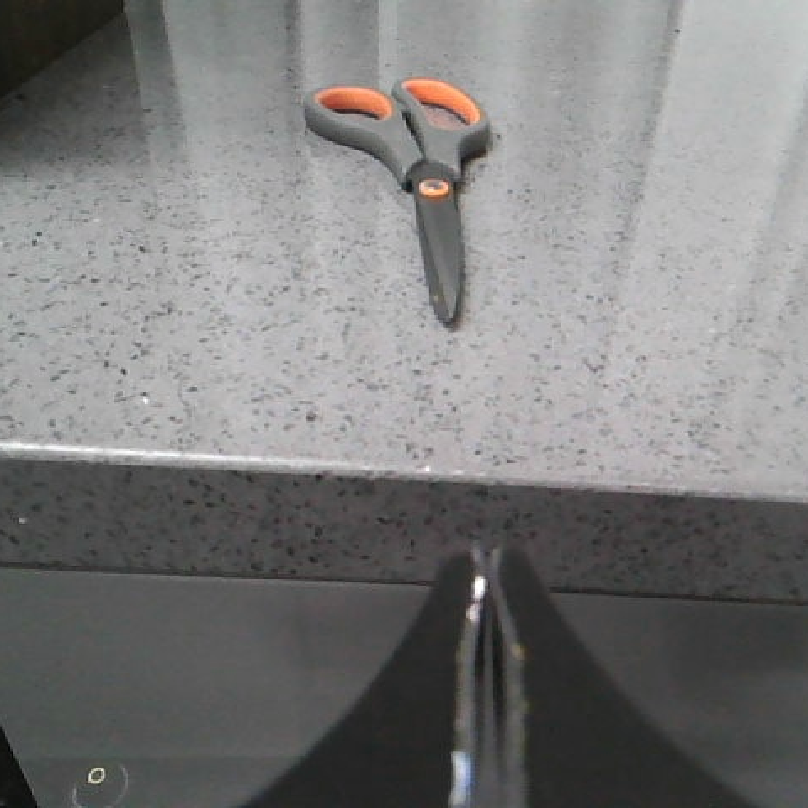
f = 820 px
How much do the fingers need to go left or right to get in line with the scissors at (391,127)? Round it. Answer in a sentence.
The sideways correction needed to align the end effector with the scissors at (391,127) is 4 cm left.
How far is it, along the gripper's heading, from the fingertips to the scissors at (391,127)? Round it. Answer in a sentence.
Measured along the approach axis, the fingertips are short of the scissors at (391,127) by 26 cm.
